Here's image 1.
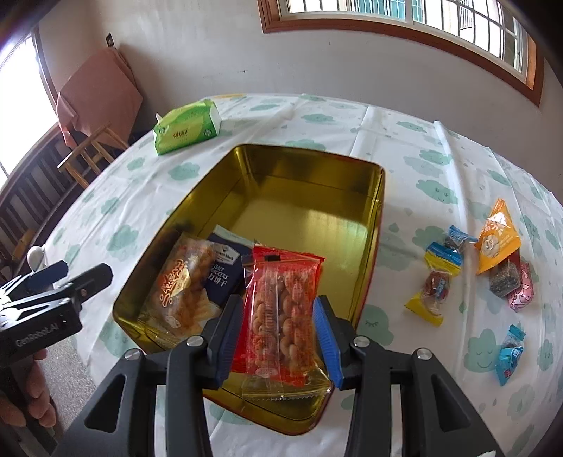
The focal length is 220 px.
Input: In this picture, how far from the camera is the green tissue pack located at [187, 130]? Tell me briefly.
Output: Depth: 344 mm.
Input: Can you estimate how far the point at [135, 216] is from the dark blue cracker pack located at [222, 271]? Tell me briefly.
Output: About 202 mm, straight-line.
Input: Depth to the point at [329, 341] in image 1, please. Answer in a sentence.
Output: The camera is 79 mm from the point at [329, 341] in image 1.
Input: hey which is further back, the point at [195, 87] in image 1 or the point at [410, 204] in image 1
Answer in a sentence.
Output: It would be the point at [195, 87] in image 1.
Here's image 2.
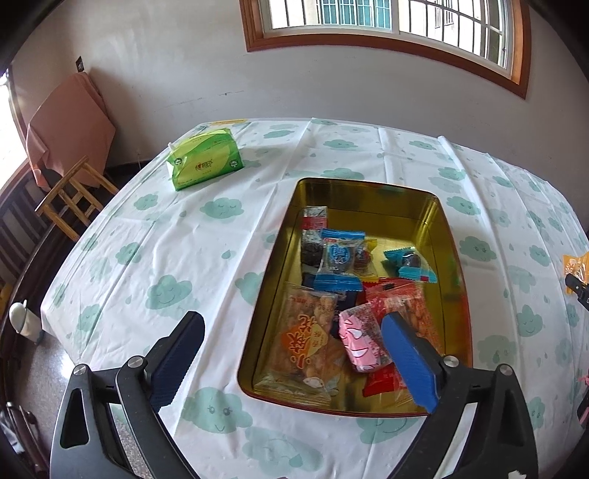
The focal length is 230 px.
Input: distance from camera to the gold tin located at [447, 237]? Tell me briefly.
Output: 198 mm, roughly.
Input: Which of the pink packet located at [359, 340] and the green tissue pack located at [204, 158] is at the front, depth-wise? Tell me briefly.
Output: the pink packet
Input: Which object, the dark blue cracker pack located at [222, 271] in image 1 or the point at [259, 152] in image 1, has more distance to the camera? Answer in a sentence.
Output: That's the point at [259, 152] in image 1.
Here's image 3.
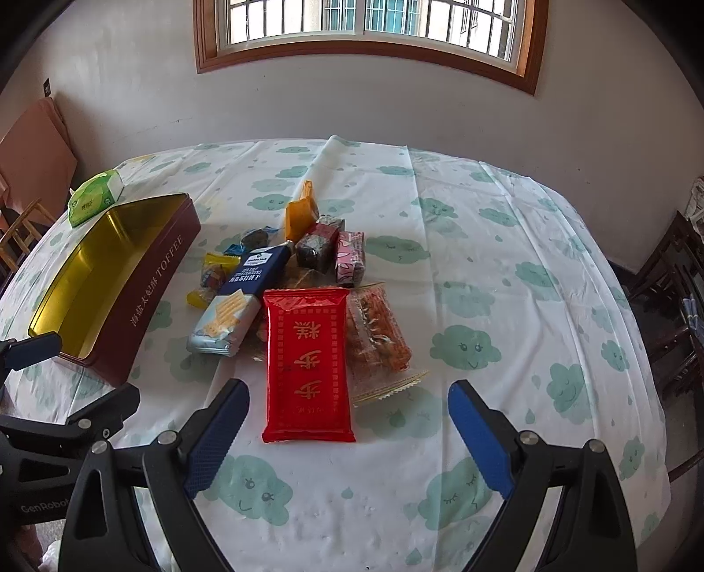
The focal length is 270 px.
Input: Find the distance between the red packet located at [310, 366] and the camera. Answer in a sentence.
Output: The camera is 169 mm from the red packet located at [310, 366].
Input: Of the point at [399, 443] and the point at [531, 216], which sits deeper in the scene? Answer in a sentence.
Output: It would be the point at [531, 216].
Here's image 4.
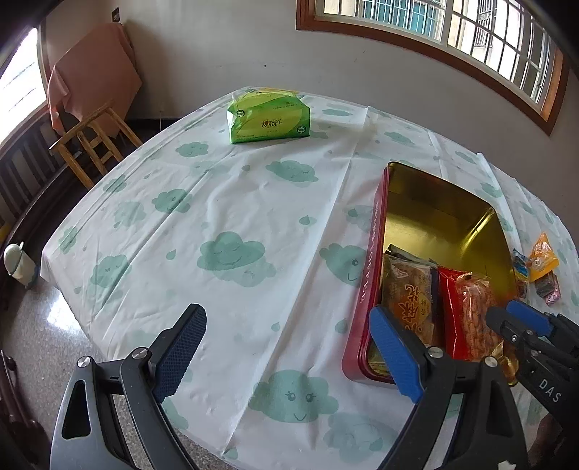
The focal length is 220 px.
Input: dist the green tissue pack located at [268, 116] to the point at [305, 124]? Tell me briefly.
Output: Best guess: 63 mm.
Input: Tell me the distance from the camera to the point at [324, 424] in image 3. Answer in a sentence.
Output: I'd estimate 155 mm.
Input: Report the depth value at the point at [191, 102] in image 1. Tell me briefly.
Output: About 1383 mm from the camera.
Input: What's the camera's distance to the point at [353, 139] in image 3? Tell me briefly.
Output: 1101 mm, roughly.
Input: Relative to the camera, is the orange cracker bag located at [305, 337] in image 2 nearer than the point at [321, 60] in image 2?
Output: yes
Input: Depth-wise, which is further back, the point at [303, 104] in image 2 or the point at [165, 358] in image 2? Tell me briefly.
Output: The point at [303, 104] in image 2, I'd say.
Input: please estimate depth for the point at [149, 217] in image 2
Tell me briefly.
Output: 328 mm or so.
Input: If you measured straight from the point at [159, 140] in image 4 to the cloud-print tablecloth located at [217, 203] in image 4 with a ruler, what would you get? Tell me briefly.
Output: About 265 mm apart.
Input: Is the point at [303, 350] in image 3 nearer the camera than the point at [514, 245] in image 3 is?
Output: yes
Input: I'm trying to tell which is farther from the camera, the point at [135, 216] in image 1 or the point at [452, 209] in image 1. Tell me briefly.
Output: Probably the point at [135, 216] in image 1.
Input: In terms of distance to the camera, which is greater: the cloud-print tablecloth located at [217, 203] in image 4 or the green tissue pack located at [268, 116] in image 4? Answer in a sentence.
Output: The more distant is the green tissue pack.
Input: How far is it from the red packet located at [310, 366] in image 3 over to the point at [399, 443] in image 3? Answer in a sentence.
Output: It's about 82 mm.
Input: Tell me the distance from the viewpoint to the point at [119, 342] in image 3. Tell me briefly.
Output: 167 mm.
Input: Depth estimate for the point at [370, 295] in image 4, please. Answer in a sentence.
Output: It's roughly 145 mm from the lens.
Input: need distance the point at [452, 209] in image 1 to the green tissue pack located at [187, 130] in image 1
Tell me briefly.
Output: Best guess: 451 mm.
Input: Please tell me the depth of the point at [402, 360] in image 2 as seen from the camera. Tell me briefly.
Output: Somewhere near 84 mm.
